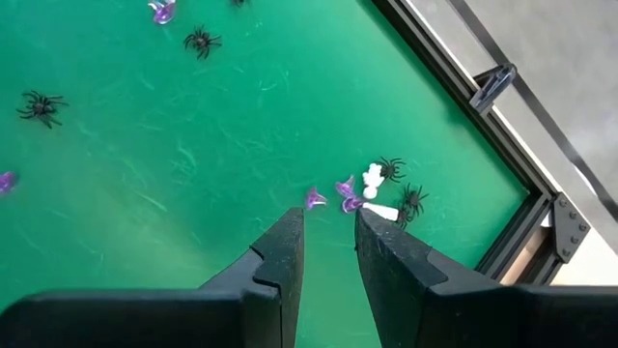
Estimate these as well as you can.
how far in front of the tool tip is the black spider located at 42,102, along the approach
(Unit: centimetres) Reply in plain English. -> Along where the gripper points, the separation between its tips and the black spider located at 42,102 is 16.3 cm.
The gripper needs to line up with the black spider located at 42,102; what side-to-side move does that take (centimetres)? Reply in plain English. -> The horizontal offset in the image from the tool tip to the black spider located at 42,102 is 22.9 cm to the left.
